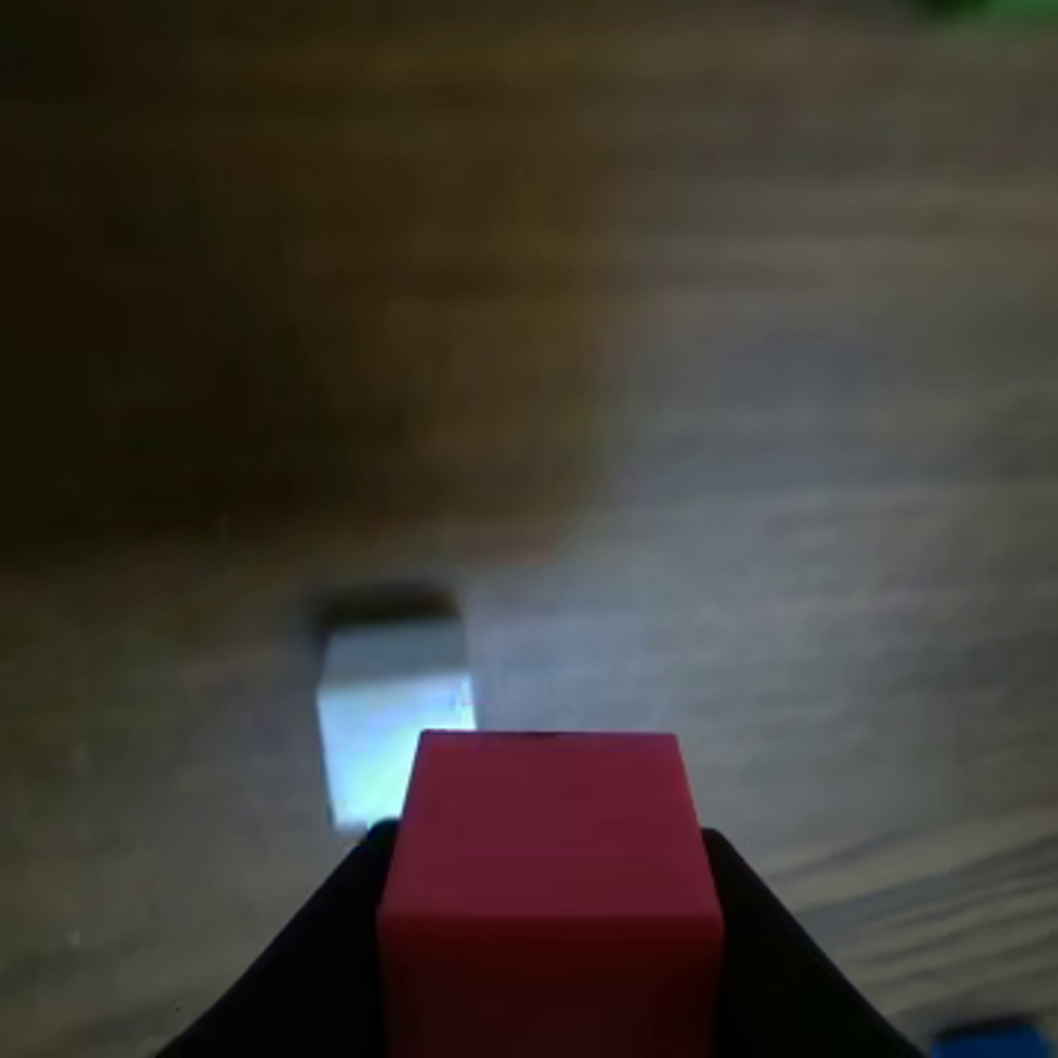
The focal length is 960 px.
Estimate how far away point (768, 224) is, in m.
0.171
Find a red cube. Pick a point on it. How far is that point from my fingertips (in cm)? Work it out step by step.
Where the fingertips would meet: at (536, 884), depth ≈ 9.6 cm
Red cube: at (551, 927), depth ≈ 7.3 cm
Forward = object depth − fingertip depth = 7.3 − 9.6 = -2.3 cm
Right of the fingertips ≈ 0.1 cm
Down from the fingertips ≈ -0.5 cm
Total distance = √(forward² + right² + down²) = √((-2.3)² + 0.1² + (-0.5)²) = 2.4 cm
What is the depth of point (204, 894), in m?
0.191
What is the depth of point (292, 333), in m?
0.167
